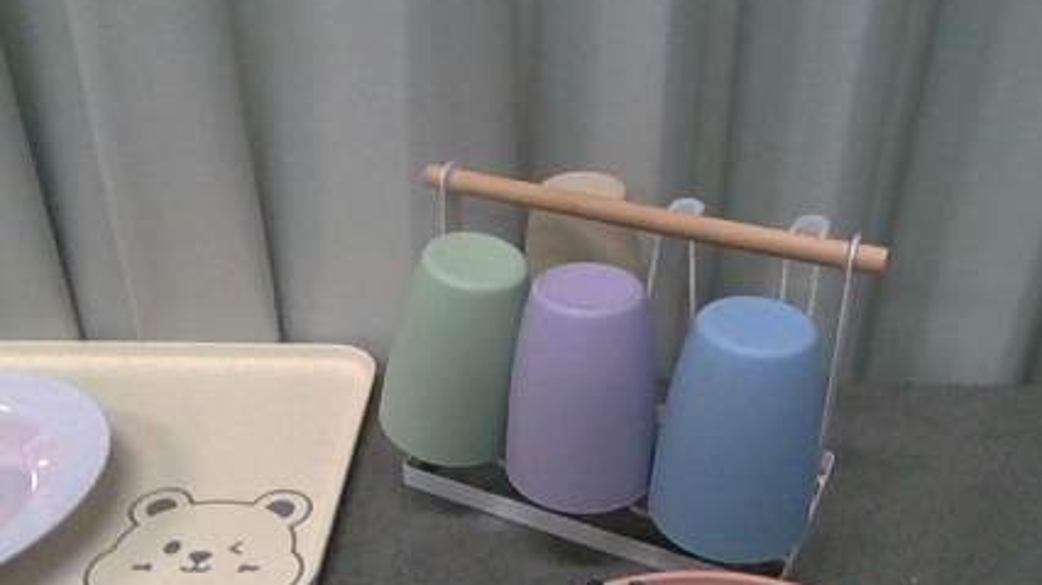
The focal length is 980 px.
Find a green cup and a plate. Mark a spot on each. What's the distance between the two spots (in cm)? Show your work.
Green cup: pixel (451, 353), depth ≈ 48.2 cm
Plate: pixel (28, 439), depth ≈ 61.3 cm
Gap across the image ≈ 28.0 cm
Depth gap = 61.3 − 48.2 = 13.1 cm
Distance = √(gap across the image² + depth gap²) = √(28.0² + 13.1²) = 30.9 cm
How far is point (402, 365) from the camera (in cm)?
50.6
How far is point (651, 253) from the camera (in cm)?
53.8
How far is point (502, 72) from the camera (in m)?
0.61
